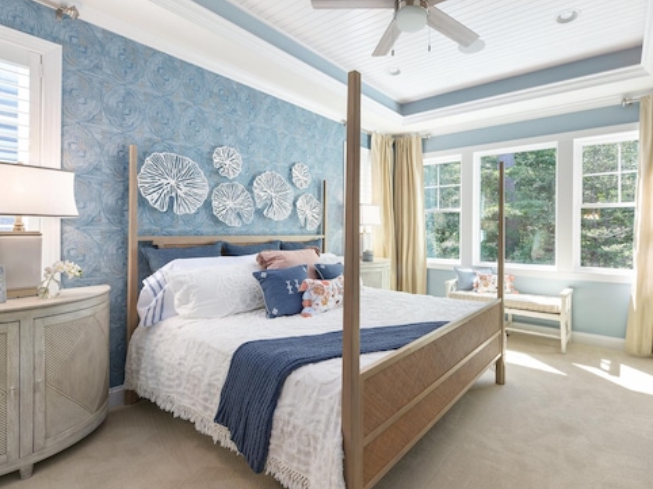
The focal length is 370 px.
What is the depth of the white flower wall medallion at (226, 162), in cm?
324.6
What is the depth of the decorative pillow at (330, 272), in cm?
301.4
